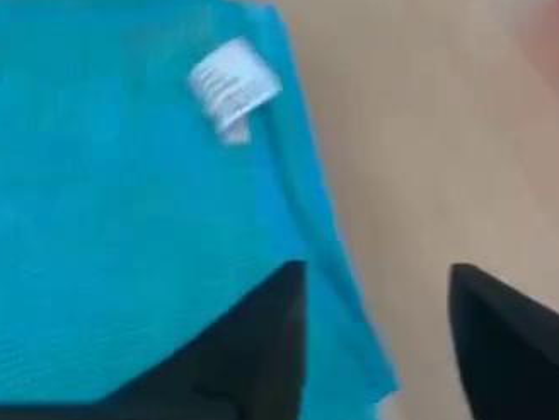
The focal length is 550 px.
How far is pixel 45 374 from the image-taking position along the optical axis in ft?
0.42

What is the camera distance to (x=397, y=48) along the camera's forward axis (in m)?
0.24

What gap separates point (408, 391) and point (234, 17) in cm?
13.2

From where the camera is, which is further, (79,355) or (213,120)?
(213,120)

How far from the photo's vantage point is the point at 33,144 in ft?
0.52

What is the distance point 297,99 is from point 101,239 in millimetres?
72

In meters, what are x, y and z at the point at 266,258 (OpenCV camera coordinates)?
(-0.003, 0.013, 0.149)

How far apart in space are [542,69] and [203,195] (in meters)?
0.18

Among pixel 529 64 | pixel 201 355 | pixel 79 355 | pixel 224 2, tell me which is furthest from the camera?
pixel 529 64

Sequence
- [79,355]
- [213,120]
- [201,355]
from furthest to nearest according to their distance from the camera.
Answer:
[213,120], [79,355], [201,355]

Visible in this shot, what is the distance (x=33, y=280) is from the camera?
0.457 feet

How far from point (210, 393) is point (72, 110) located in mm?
128

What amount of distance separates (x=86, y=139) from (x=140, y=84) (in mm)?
24

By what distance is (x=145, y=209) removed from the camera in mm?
153

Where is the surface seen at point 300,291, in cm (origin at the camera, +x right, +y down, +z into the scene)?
(0.4, 1.3, 8.9)

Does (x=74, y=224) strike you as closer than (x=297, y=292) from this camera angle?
No

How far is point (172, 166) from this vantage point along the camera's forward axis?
160 millimetres

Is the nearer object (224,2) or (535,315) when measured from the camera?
(535,315)

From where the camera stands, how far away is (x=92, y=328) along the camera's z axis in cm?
13.6

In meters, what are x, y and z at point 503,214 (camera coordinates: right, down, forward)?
(0.084, 0.002, 0.201)

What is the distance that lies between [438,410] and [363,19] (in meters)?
0.17

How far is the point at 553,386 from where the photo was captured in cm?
6.3

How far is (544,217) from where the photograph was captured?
0.20m
